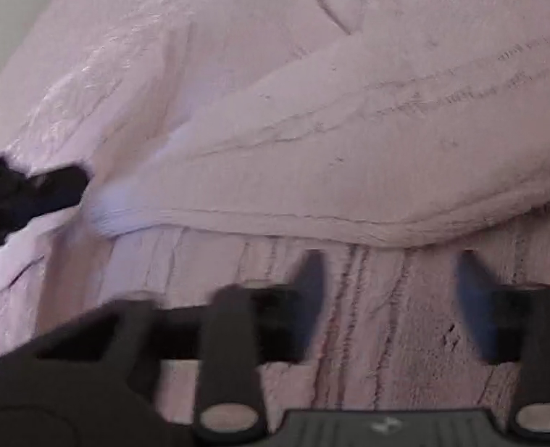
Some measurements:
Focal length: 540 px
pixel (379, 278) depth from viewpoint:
20.7 centimeters.
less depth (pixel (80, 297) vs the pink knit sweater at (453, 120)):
The pink knit sweater at (453, 120).
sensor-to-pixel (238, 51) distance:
35.6 centimeters.
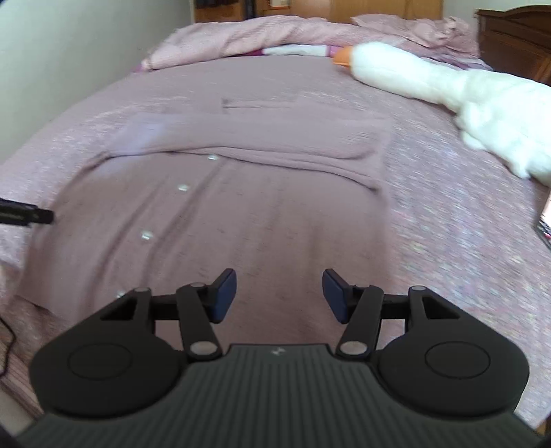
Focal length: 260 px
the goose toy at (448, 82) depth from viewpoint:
40.1 centimeters.
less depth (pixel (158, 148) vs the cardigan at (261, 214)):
The cardigan at (261, 214).
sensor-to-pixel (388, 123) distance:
37.3 centimeters.
